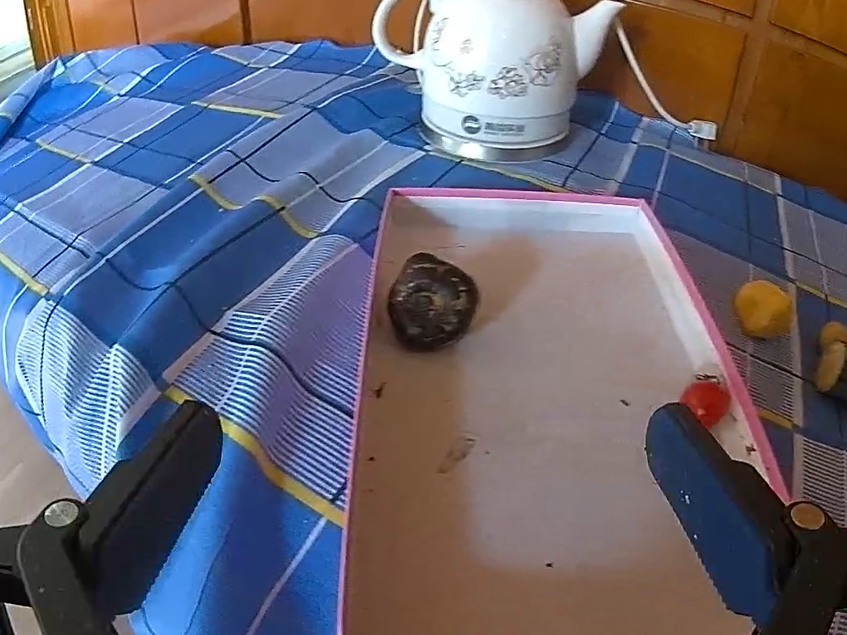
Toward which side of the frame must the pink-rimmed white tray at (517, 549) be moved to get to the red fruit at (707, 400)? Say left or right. Right.
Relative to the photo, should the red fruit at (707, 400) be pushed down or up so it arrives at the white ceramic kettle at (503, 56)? Up.
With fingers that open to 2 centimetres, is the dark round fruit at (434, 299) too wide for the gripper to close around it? Yes.
